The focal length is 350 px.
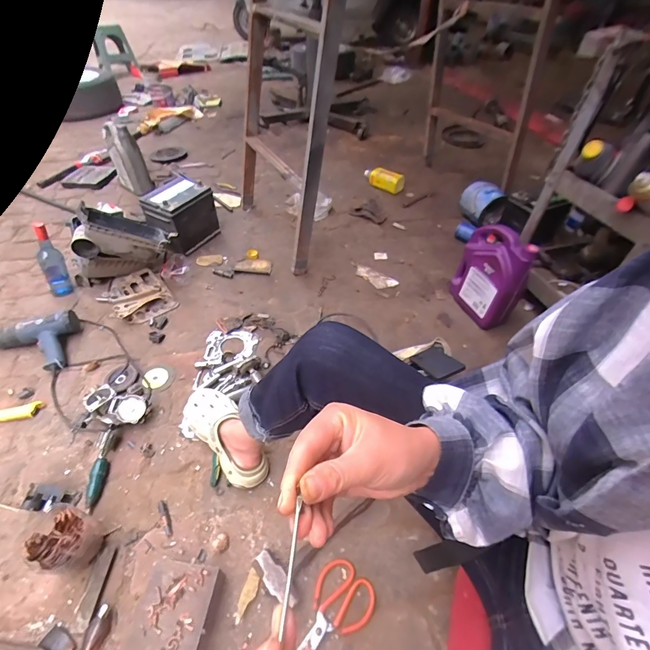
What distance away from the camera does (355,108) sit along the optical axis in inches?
78.32

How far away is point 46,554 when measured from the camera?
619 mm

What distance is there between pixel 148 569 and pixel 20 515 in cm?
31.3

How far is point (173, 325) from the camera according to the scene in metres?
1.104

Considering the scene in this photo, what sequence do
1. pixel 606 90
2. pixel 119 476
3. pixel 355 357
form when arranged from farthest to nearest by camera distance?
pixel 606 90, pixel 119 476, pixel 355 357

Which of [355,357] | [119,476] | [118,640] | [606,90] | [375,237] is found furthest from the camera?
[375,237]

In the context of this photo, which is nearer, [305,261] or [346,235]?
[305,261]

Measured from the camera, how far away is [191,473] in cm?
81.8

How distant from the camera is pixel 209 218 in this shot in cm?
134.6

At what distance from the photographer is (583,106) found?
119.8 cm

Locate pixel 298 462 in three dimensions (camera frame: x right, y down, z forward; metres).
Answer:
(-0.017, 0.089, 0.232)

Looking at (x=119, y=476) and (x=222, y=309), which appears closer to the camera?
(x=119, y=476)

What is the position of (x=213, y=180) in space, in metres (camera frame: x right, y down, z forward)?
(-0.504, -0.653, 1.602)

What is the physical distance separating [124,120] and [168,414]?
1.912 meters

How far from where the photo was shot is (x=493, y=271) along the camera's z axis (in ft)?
3.383

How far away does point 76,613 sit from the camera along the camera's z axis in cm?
64.1

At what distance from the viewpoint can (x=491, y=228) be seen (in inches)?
40.47

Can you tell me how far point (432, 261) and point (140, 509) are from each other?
3.903 feet

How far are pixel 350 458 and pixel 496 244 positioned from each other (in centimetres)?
94.7

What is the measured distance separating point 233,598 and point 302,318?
72.7cm

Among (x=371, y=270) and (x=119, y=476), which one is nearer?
(x=119, y=476)

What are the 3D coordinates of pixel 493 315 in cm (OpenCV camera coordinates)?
(52.4, -3.0, 110.2)

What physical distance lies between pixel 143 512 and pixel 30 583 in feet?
0.690
